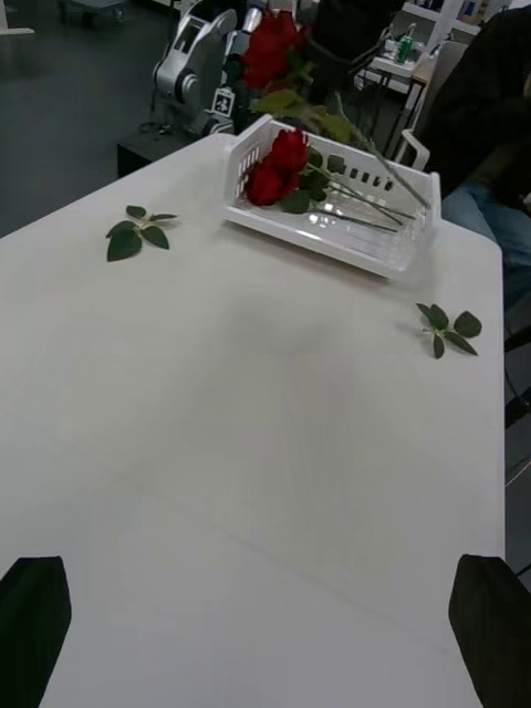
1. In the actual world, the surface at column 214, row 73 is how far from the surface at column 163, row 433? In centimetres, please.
208.6
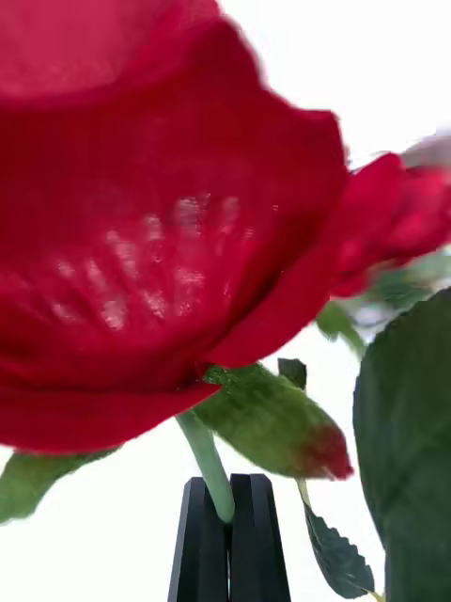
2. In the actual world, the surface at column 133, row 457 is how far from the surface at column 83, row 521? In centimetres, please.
7.5
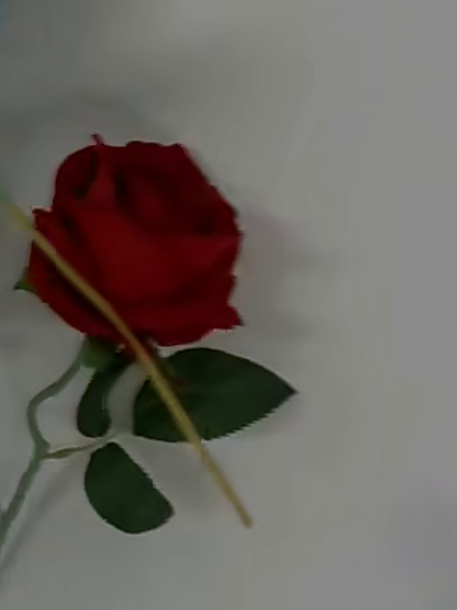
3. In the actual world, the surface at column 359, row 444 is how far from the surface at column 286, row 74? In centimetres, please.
15.4
